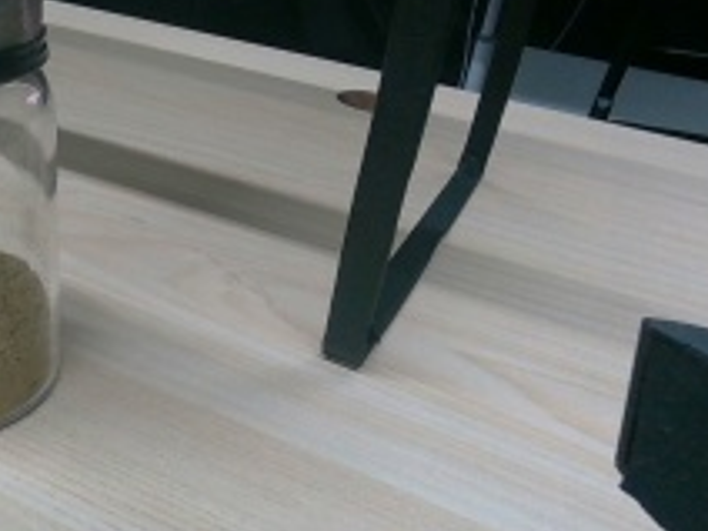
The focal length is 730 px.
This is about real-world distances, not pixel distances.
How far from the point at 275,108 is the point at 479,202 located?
0.10 m

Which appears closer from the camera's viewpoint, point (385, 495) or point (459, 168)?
point (385, 495)

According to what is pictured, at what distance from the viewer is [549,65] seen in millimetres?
1189

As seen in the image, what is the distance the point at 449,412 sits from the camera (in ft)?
0.45

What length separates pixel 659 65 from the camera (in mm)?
1072

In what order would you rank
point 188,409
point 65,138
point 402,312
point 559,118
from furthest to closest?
point 559,118 → point 65,138 → point 402,312 → point 188,409

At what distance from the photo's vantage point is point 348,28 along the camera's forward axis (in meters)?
1.73

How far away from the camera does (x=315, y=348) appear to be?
5.71 inches

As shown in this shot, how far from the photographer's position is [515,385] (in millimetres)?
148

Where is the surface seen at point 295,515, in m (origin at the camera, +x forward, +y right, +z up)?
(0.106, -0.009, -0.037)

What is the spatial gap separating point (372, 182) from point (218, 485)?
0.05 metres

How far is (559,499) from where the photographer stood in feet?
0.40

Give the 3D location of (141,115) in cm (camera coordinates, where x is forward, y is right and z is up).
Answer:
(25.1, -7.5, 5.4)

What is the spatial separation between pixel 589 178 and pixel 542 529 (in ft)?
0.59

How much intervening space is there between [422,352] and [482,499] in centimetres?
3.9

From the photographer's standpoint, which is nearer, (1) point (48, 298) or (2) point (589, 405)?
(1) point (48, 298)

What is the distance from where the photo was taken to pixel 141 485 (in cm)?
10.4

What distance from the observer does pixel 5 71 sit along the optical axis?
88 millimetres

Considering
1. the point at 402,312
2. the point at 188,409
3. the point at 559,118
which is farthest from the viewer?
the point at 559,118

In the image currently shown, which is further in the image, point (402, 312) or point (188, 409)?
point (402, 312)

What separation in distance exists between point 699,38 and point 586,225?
391mm

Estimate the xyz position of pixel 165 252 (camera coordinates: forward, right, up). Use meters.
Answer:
(0.168, -0.045, 0.003)

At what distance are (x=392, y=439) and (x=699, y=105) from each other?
1.07 m
